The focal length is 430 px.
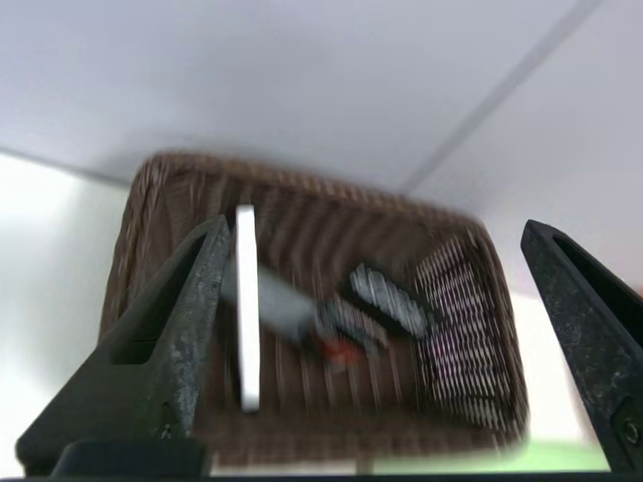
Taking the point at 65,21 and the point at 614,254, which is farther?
the point at 614,254

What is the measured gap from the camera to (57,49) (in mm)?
284

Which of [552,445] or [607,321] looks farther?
[552,445]

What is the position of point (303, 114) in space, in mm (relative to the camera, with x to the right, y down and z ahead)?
(-12, -91, 313)

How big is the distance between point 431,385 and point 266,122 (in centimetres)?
27.4

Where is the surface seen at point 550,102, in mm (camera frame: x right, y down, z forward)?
(156, -94, 284)

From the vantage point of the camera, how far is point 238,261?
0.380m

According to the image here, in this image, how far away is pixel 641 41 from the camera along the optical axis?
9.55 inches

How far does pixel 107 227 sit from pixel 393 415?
0.284m

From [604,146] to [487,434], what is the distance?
231 mm

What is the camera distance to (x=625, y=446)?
0.080 metres

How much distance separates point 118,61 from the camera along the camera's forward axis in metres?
0.288

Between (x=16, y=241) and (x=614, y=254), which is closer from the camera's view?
(x=16, y=241)

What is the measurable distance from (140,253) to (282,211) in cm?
13.2

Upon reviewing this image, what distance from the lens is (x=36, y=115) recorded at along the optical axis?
0.334 metres

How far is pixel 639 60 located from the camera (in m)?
0.253

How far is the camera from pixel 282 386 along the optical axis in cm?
35.6

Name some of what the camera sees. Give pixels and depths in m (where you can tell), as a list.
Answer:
- packet (384, 302)
- white stick (246, 308): 0.372 m
- brown basket (473, 348): 0.371 m
